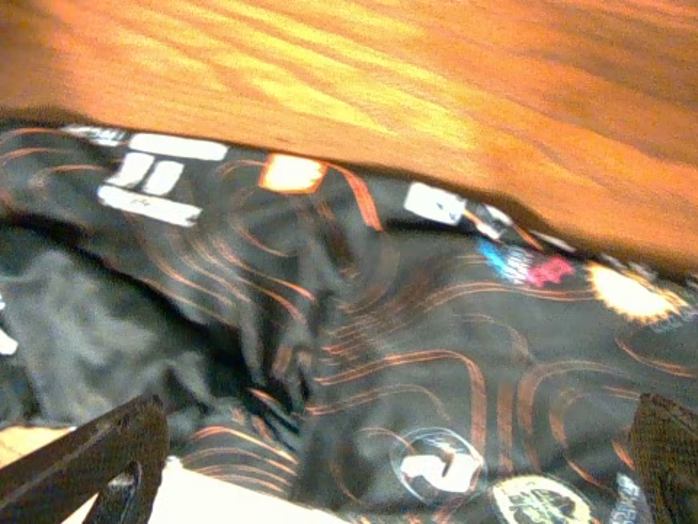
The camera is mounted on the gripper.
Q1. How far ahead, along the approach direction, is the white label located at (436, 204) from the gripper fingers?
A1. ~5.8in

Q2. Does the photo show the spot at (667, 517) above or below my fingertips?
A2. below

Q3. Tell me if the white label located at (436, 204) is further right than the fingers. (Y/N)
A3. Y

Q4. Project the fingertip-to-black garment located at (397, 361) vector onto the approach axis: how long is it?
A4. ~4.6in

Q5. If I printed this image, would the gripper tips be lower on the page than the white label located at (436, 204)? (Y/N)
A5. Y

